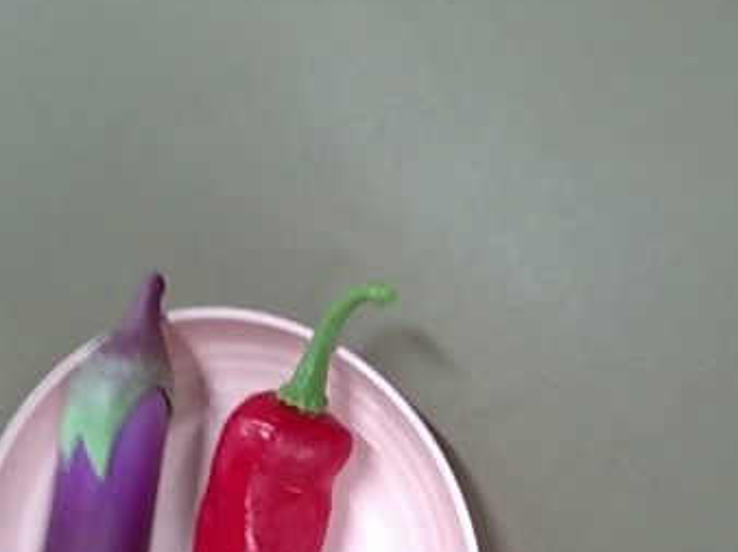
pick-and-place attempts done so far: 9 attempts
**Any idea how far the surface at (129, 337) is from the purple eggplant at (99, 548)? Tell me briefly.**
Looks like 7.1 cm.

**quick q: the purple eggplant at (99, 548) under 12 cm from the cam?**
no

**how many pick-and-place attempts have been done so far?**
9 attempts have been done so far.

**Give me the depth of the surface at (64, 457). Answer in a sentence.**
The surface at (64, 457) sits about 27.3 cm away.

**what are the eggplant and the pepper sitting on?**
they're both sitting on a plate.

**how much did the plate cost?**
i can't tell what the plate cost from a photo.

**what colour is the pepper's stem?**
the pepper's stem is green.

